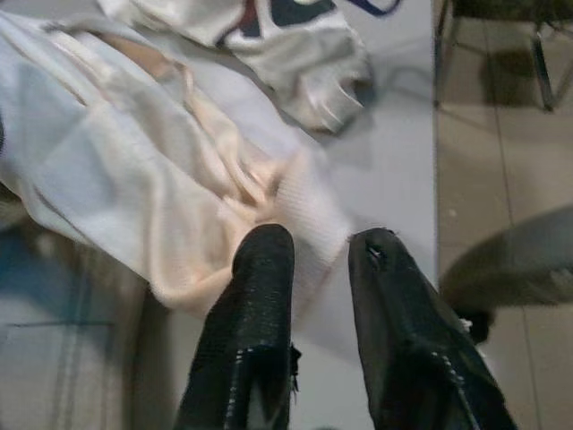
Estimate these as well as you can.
**Based on this photo, what's the distance between the spot at pixel (x=148, y=388) and the spot at pixel (x=224, y=167), in cm?**
Around 11.8 cm.

**What's the camera's distance to the spot at pixel (x=224, y=167), in cm?**
Roughly 18.9 cm.

**Can you tell if the spot at pixel (x=319, y=231) is closer to the camera than the spot at pixel (x=140, y=36)? Return a boolean.**
true

**Let me know the depth of the spot at pixel (x=156, y=270). In cm, please.**
12.9 cm.

**Compute the depth of the spot at pixel (x=148, y=388) in camera coordinates. In cm, please.**
The camera is 18.2 cm from the spot at pixel (x=148, y=388).

**what depth is the spot at pixel (x=132, y=69) at
In cm, please.**
I'd say 21.3 cm.

**Estimate the camera's range to the spot at pixel (x=120, y=341). In cm, please.**
17.7 cm.

